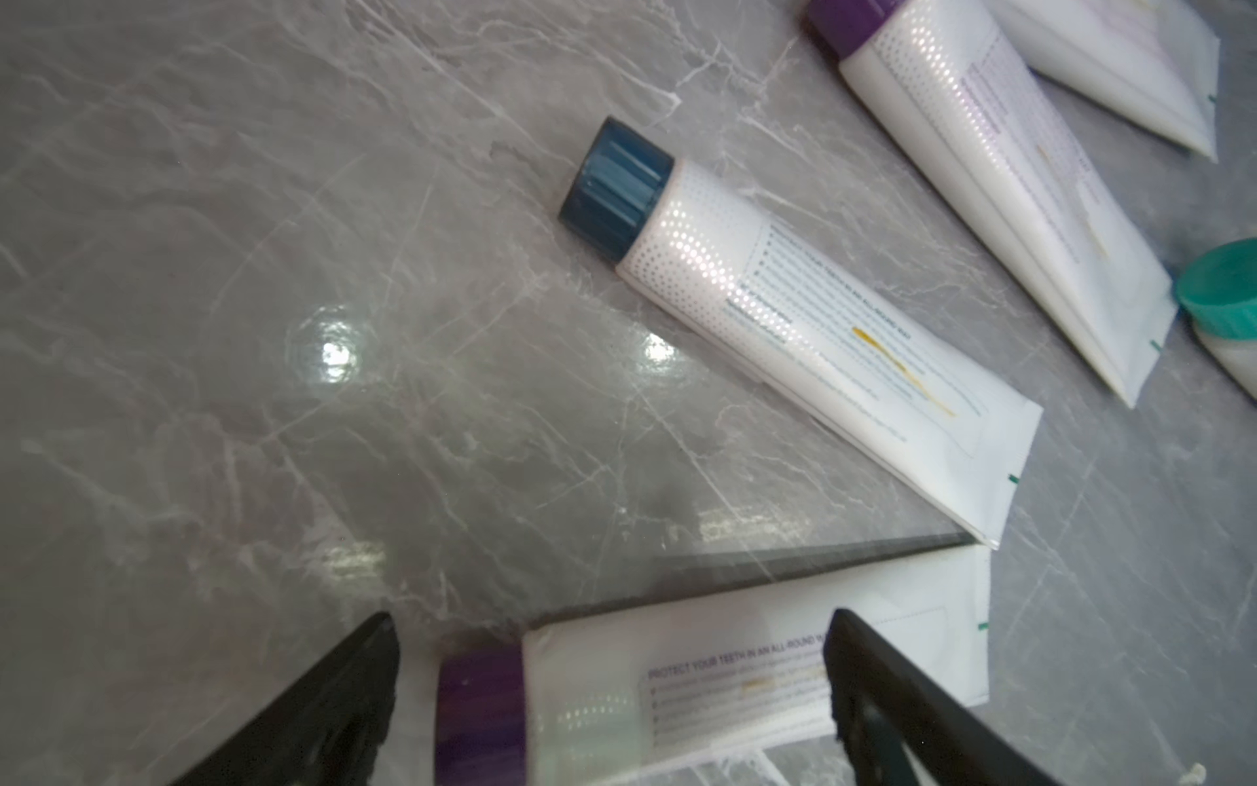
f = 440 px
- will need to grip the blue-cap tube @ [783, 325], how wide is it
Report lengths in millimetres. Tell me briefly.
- The real-world width of the blue-cap tube @ [783, 325] is close to 34 millimeters.
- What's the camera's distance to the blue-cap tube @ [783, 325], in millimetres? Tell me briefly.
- The z-distance from the camera to the blue-cap tube @ [783, 325] is 108 millimeters.
